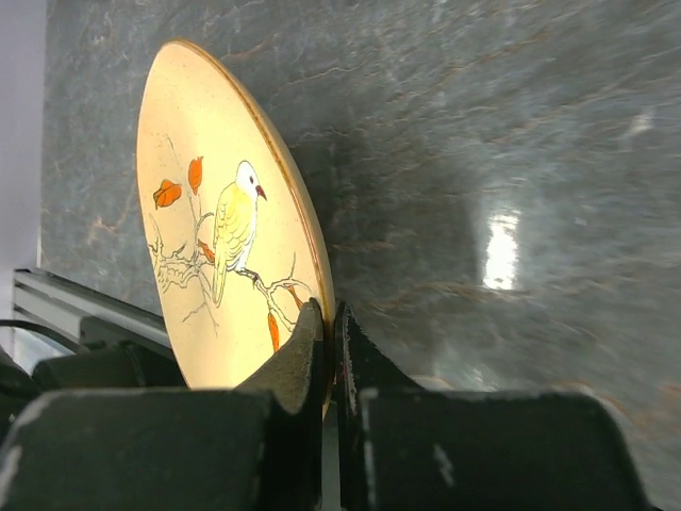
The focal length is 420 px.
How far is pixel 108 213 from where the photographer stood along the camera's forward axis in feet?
1.191

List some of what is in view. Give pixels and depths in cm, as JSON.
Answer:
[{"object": "plate", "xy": [218, 213], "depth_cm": 22.0}]

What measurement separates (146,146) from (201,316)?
0.354 ft

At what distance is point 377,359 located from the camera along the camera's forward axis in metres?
0.094

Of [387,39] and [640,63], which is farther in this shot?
[387,39]

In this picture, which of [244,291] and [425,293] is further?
[244,291]

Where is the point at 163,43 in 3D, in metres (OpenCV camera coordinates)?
(-0.131, -0.159, 0.308)

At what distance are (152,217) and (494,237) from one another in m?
0.212

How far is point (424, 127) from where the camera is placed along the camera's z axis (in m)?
0.182

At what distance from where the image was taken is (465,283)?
6.77 inches

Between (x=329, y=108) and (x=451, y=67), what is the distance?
6.6cm

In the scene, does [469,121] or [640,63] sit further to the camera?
[469,121]

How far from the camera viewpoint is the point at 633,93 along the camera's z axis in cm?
13.7

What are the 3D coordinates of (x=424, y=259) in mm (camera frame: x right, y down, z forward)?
(37, 1, 183)

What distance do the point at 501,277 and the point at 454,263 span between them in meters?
0.020

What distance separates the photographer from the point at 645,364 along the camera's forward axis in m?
0.136

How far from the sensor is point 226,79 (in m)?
0.143

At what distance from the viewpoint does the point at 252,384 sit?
0.081 m
